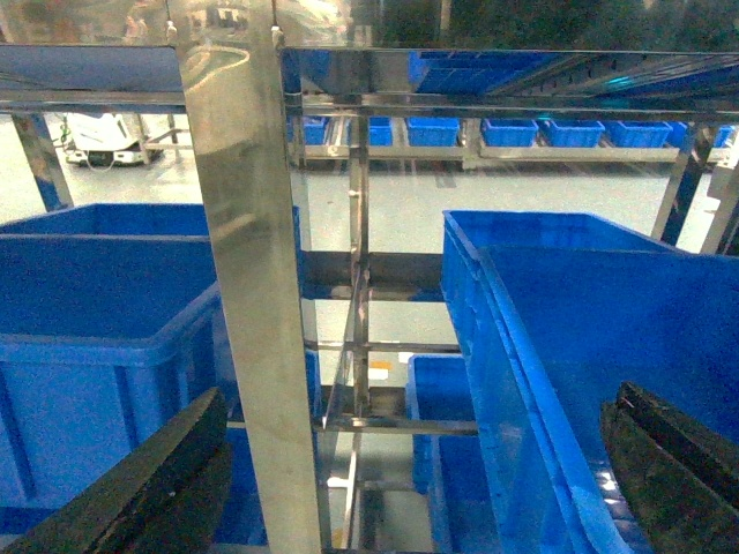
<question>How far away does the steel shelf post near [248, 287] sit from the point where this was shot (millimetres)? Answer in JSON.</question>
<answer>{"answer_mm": 211}</answer>
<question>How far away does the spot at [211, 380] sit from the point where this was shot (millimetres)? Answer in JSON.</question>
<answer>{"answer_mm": 458}</answer>
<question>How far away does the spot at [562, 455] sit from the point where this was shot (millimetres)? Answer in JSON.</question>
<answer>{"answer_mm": 262}</answer>
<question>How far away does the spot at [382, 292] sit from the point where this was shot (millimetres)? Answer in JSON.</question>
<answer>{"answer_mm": 1036}</answer>
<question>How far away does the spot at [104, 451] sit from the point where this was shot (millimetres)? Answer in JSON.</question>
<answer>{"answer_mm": 389}</answer>
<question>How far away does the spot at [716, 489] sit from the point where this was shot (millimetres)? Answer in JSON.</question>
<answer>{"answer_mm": 72}</answer>
